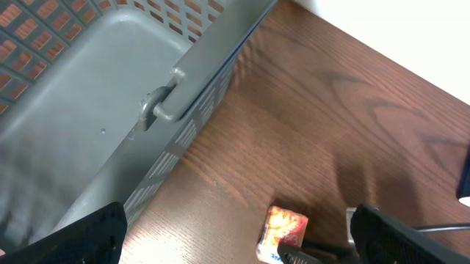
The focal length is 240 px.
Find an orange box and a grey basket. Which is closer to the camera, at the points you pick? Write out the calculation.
Orange box: at (286, 223), depth ≈ 32.9 cm
Grey basket: at (113, 88), depth ≈ 37.6 cm
Depths: 32.9 < 37.6
Answer: orange box
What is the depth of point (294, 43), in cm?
41.9
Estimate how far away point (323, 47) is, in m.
0.421
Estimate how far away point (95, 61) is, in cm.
38.3
